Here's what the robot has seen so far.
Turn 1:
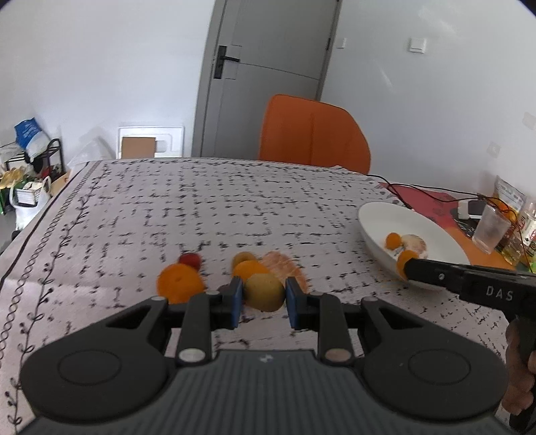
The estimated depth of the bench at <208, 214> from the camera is 33 centimetres.
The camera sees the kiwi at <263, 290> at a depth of 14 centimetres.
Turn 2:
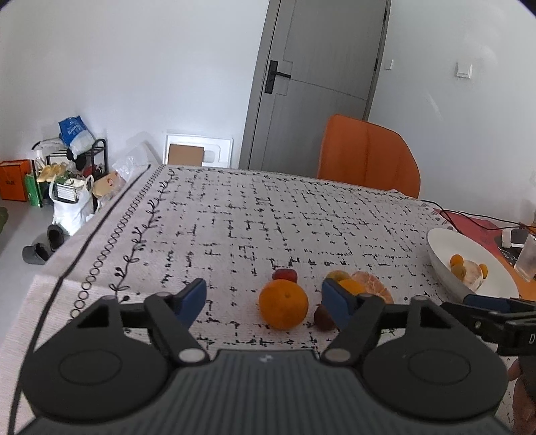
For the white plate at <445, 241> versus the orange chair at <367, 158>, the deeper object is the orange chair.
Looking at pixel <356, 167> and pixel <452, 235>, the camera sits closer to pixel <452, 235>.
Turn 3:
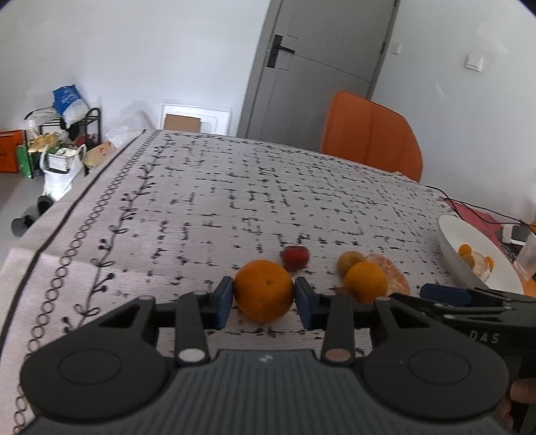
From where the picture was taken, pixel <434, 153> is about 103 centimetres away.
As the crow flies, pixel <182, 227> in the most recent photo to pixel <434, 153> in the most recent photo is 130 centimetres.
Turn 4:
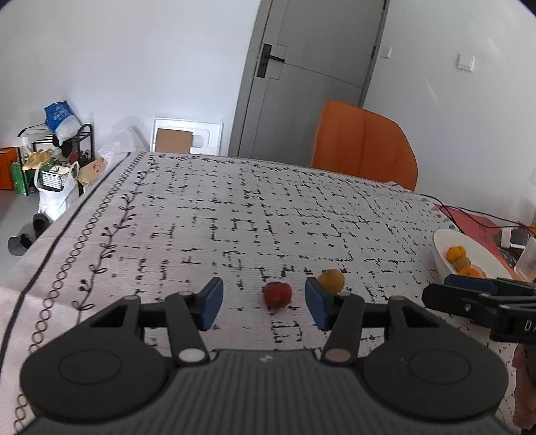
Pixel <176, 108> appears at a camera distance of 142 centimetres.
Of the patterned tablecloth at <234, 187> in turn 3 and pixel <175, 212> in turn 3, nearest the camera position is pixel <175, 212> in turn 3.
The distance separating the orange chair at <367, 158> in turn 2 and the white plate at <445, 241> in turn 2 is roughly 56 centimetres.
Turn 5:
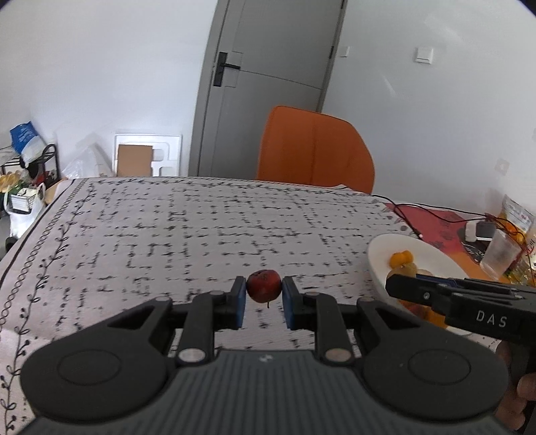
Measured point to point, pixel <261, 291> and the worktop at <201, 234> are 20 centimetres apart.
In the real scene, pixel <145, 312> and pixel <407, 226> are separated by 52 centimetres, point to point.
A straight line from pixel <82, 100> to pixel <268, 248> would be 167 centimetres long.
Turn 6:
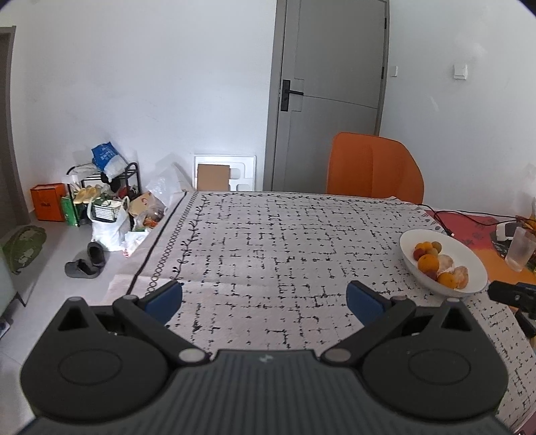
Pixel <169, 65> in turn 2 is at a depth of 130 centimetres.
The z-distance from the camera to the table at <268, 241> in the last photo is 45 centimetres.
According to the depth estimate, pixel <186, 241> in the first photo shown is 27 centimetres from the camera.
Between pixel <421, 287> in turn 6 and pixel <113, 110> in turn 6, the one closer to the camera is pixel <421, 287> in turn 6.
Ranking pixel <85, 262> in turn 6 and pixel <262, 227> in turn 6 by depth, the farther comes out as pixel <85, 262> in turn 6.
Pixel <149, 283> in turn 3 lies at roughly 16 centimetres from the camera.
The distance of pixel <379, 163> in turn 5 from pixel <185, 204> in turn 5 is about 112 centimetres.
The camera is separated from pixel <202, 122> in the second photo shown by 154 centimetres.
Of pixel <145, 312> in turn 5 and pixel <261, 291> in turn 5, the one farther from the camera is pixel <261, 291> in turn 5.
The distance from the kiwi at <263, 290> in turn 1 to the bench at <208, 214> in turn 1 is 21 centimetres.
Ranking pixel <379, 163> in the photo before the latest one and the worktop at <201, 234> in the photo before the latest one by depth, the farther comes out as pixel <379, 163> in the photo before the latest one.
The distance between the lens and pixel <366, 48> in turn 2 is 137 centimetres.
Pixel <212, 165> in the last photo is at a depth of 177 centimetres.
